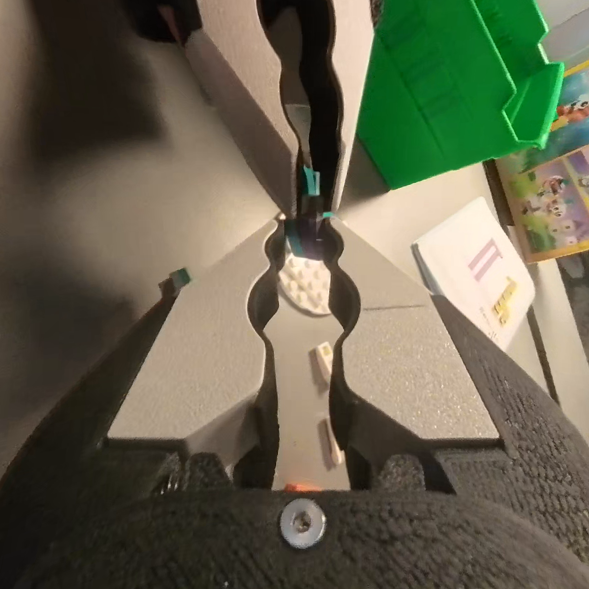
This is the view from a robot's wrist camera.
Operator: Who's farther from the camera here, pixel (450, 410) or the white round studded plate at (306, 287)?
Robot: The white round studded plate at (306, 287) is farther.
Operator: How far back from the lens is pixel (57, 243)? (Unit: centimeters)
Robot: I'd estimate 13.5 centimeters.
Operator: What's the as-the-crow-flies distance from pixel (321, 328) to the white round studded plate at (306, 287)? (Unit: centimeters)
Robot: Just about 2.6 centimeters.
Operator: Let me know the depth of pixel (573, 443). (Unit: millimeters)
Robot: I'd say 65 millimeters.
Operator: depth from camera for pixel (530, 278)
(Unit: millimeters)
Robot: The camera is 444 millimeters from pixel (530, 278).
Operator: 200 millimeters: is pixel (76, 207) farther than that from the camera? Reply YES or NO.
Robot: NO
